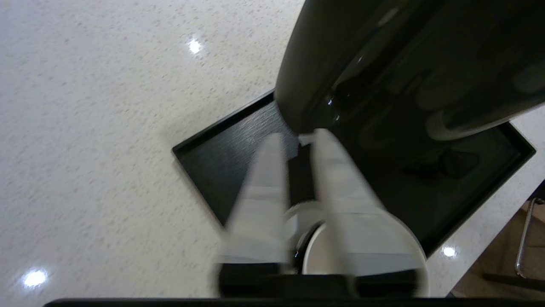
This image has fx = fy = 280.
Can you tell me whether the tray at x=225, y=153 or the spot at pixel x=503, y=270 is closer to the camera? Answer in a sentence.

Comparing how far the tray at x=225, y=153 and the spot at pixel x=503, y=270 are from the camera, the nearer is the tray at x=225, y=153.

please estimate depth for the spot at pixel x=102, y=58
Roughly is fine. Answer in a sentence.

Seen from the camera, the spot at pixel x=102, y=58 lies at a depth of 32 cm.

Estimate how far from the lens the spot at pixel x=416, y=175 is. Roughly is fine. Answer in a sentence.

The estimated depth of the spot at pixel x=416, y=175 from the camera is 32 cm.

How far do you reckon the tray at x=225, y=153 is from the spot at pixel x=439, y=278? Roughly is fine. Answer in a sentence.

Measured point to point, the tray at x=225, y=153 and the spot at pixel x=439, y=278 are 27 cm apart.

